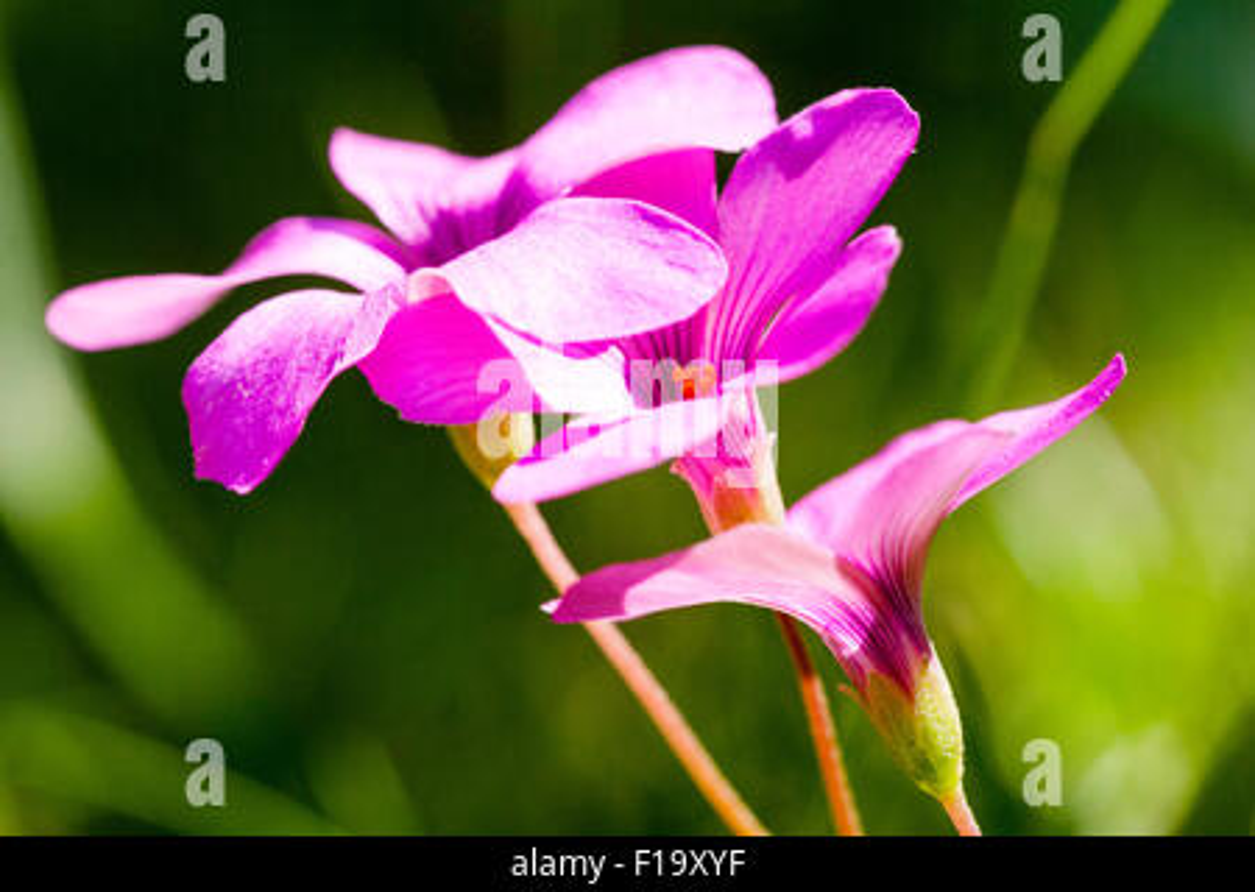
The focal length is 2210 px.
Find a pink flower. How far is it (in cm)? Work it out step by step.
Pixel: (450, 266)
Endpoints: (71, 344), (773, 121)
Apparent size = sqrt((773 - 71)**2 + (344 - 121)**2) = 737 px
True size ~ 2.1 cm
Distance from the camera = focal length * true size / apparent size = 2210 * 2.1 / 737 = 6.3 cm
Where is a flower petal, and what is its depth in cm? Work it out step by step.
Pixel: (199, 294)
Endpoints: (48, 327), (389, 241)
Apparent size = sqrt((389 - 48)**2 + (327 - 241)**2) = 352 px
True size ~ 1.0 cm
Distance from the camera = focal length * true size / apparent size = 2210 * 1.0 / 352 = 6.3 cm
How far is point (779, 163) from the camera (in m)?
0.061
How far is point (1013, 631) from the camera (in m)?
0.085
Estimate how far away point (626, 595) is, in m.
0.054
